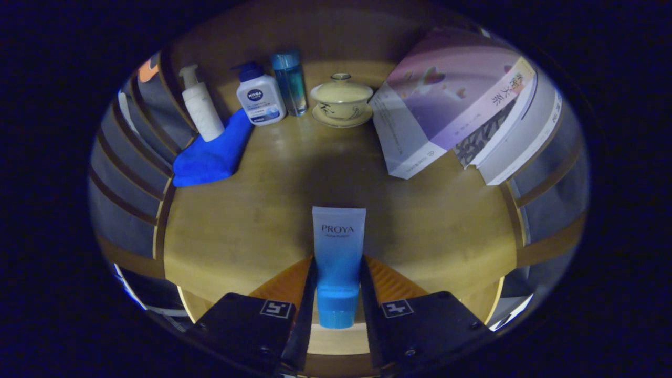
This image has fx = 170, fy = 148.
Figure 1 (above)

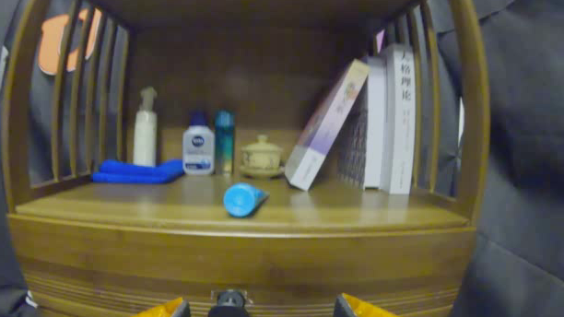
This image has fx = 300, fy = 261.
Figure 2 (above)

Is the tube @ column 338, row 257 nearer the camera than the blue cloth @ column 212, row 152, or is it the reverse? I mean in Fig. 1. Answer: tube
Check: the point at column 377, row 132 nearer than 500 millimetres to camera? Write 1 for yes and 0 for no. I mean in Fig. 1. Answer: 1
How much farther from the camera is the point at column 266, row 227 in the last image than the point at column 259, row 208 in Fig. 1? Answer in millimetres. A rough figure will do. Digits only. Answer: 95
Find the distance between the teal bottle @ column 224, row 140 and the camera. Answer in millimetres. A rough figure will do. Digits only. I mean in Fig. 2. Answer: 580
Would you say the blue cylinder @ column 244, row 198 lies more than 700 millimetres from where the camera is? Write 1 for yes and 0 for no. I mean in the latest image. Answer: 0
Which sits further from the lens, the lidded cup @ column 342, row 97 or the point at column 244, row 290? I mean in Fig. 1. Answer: lidded cup @ column 342, row 97
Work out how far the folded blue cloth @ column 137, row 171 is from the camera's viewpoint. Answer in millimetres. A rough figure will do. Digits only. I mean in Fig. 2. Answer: 450
